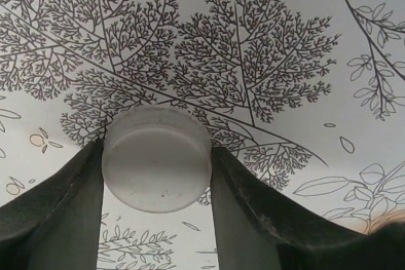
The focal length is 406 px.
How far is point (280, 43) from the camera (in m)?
0.13
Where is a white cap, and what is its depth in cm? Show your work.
Location: (157, 157)
Opposite edges: (156, 106), (156, 213)
Span in pixels = 213 - 106 = 107 px
Real span ≈ 3.9 cm
Distance = focal length * real span / span in pixels = 406 * 3.9 / 107 = 14.8 cm
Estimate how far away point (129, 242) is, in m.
0.18
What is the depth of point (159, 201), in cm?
14.3
